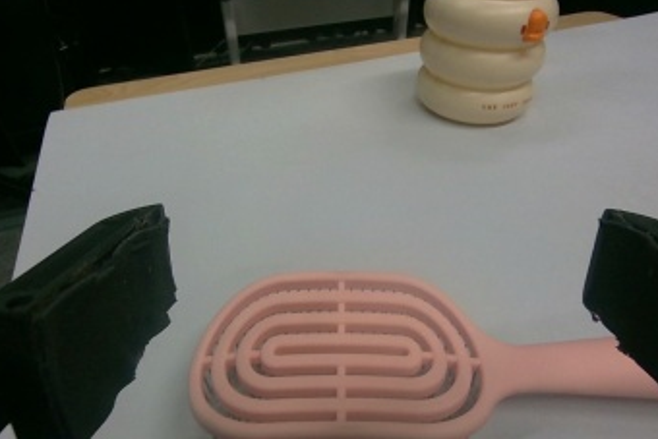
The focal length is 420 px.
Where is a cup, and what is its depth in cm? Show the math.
Pixel: (490, 14)
Endpoints: (420, 44), (543, 56)
Size in the image = √((543 − 420)² + (56 − 44)²) = 124 px
Real size ≈ 9.7 cm
Depth = focal length × real size / size in the image = 420 × 9.7 / 124 = 32.9 cm
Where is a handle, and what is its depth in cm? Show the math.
Pixel: (575, 366)
Endpoints: (581, 392), (583, 340)
Size in the image = √((583 − 581)² + (392 − 340)²) = 52 px
Real size ≈ 2.0 cm
Depth = focal length × real size / size in the image = 420 × 2.0 / 52 = 16.2 cm
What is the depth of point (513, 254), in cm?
24.6
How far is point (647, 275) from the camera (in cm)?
7.8
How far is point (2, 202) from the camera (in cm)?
127.4
